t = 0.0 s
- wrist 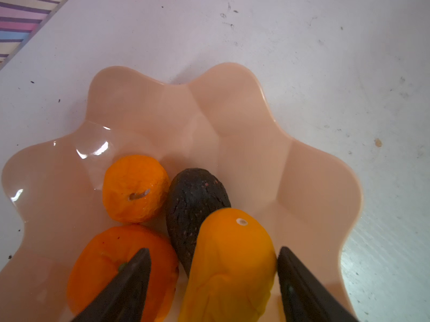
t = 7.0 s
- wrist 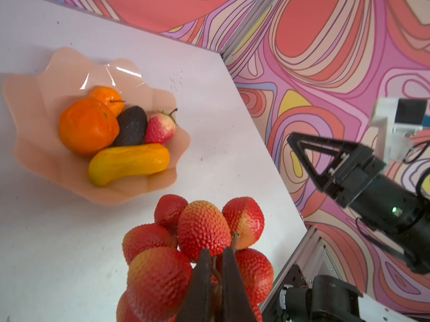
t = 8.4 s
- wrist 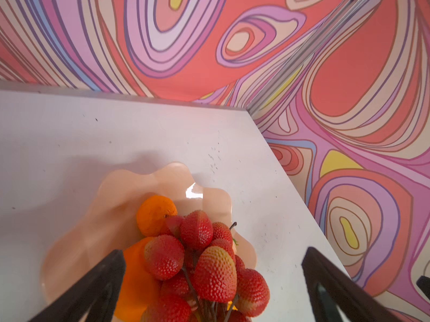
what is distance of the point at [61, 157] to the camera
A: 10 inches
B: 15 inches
A

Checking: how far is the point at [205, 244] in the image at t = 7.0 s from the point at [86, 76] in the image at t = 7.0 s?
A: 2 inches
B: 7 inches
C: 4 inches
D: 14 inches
D

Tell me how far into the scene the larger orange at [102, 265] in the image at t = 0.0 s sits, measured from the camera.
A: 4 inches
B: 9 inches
A

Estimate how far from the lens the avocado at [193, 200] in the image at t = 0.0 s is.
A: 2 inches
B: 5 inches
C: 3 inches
B

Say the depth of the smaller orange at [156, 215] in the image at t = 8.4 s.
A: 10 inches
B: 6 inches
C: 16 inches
A

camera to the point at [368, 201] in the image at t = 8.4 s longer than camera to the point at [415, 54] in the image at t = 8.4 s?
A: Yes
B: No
A

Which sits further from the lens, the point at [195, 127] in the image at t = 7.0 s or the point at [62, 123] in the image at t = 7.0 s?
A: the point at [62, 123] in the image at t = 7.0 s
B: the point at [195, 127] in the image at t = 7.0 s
B

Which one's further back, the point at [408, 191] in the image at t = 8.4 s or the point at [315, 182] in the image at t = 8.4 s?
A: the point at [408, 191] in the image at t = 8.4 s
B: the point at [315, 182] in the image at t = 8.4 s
B

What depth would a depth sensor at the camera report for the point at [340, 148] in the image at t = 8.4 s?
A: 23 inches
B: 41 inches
A

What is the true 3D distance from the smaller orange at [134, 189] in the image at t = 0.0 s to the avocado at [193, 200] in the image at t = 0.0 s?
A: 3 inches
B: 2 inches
B

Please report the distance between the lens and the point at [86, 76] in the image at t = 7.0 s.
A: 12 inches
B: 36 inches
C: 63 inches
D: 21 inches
A

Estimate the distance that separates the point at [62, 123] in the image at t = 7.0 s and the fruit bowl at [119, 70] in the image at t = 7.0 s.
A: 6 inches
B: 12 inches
A

